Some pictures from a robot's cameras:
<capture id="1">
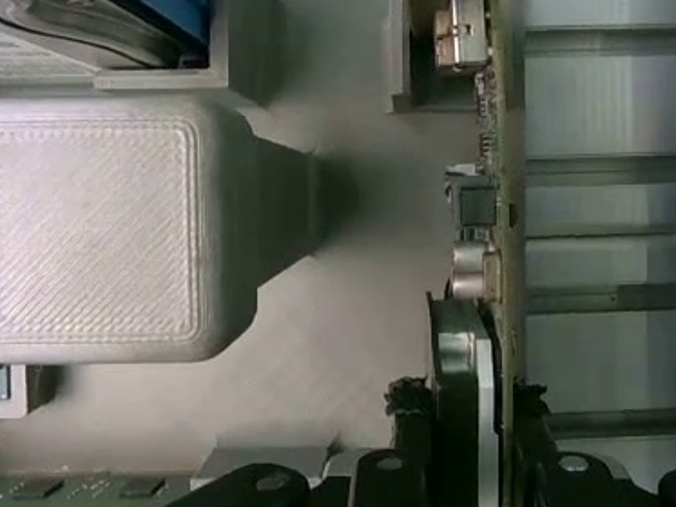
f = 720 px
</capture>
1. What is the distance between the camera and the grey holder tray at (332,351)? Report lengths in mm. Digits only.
218
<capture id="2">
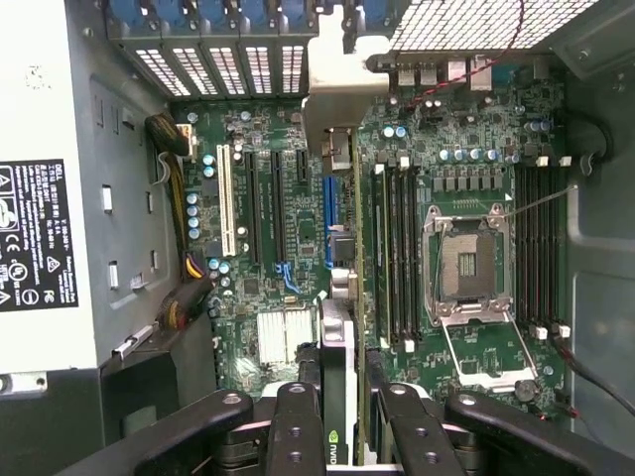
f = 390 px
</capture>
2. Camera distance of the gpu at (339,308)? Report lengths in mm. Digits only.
151
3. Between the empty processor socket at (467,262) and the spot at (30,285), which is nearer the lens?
spot at (30,285)
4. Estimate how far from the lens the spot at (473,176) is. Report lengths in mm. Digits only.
325
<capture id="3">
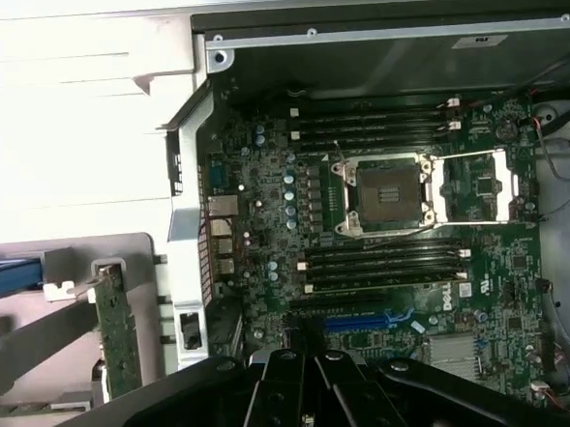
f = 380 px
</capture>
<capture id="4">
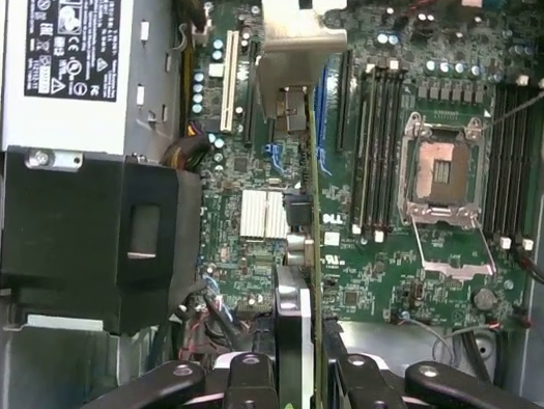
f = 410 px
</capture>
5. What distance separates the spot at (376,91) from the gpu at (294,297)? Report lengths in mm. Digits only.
272
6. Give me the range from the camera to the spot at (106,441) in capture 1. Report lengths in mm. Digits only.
226
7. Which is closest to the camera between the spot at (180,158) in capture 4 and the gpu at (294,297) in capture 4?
gpu at (294,297) in capture 4
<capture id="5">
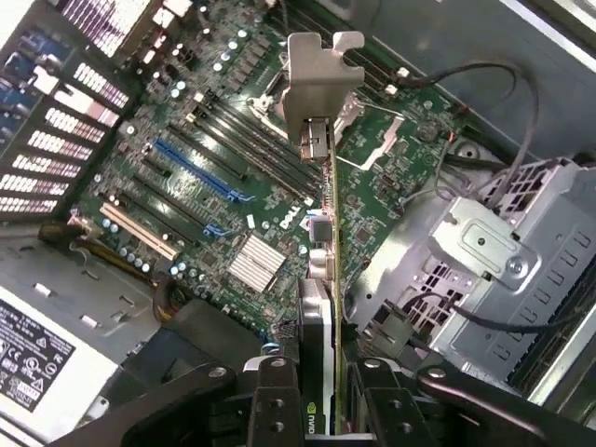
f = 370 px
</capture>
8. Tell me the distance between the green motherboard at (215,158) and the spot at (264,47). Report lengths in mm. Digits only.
119
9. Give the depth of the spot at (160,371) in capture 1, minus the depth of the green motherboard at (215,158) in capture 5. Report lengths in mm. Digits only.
-137
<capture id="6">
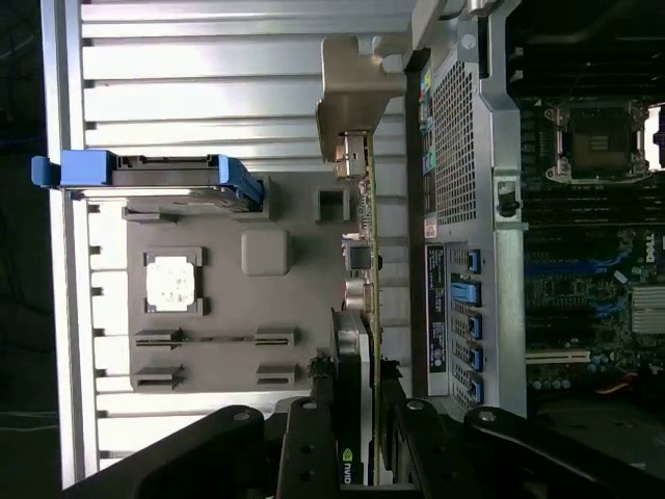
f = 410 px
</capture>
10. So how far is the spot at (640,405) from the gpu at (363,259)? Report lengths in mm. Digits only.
327
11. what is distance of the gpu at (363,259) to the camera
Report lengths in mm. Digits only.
152
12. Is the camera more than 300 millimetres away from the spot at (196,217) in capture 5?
Yes.
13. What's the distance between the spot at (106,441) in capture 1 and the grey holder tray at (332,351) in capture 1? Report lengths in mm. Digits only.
72
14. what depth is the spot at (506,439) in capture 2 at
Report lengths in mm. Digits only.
88
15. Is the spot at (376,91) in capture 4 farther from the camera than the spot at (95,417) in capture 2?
Yes.
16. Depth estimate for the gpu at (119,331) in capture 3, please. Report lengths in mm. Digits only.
311
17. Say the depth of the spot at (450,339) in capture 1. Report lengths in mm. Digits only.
139
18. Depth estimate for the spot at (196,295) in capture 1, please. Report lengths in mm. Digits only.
77
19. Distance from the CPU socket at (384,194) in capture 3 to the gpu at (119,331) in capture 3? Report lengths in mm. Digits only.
258
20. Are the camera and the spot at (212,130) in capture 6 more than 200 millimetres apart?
Yes.
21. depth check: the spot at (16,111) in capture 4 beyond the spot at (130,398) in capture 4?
Yes.
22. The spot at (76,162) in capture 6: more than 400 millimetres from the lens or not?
No.
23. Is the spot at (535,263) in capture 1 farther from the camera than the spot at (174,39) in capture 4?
No.
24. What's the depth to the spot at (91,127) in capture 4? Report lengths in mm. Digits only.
219
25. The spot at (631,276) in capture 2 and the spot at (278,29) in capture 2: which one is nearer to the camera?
spot at (278,29) in capture 2
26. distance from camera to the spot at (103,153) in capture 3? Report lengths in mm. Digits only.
363
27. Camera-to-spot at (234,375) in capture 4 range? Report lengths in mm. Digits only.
99
